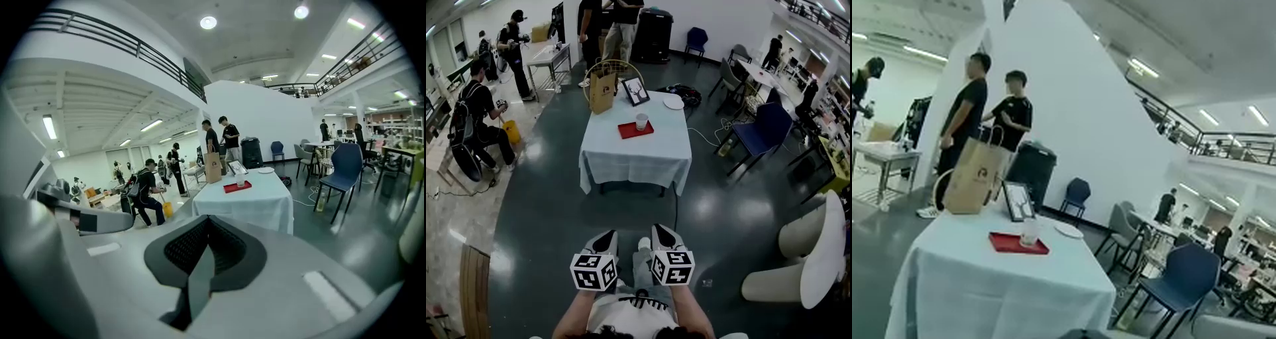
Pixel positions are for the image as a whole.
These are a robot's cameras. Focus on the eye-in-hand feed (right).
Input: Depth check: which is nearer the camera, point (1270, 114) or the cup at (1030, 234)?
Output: cup at (1030, 234)
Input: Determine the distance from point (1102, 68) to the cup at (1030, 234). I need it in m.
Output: 3.80
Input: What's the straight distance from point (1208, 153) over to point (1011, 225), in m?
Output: 5.62
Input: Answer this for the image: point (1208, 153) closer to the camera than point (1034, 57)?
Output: No
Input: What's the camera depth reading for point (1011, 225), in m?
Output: 0.87
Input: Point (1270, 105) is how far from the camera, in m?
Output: 3.43
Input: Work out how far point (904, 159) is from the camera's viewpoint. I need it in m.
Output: 2.13
